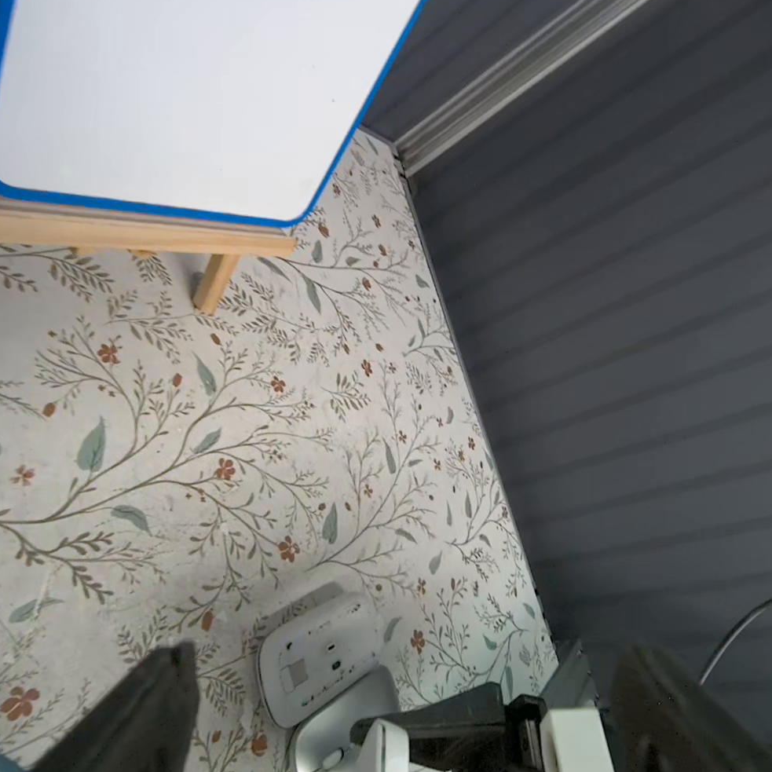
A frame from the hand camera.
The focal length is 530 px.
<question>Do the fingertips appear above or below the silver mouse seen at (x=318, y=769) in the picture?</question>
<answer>above</answer>
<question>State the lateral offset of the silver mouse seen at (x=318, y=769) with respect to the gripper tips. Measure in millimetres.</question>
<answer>left 51</answer>
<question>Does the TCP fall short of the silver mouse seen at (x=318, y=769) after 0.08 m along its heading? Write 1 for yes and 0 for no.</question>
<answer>1</answer>
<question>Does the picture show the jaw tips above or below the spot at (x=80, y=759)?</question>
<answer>above</answer>
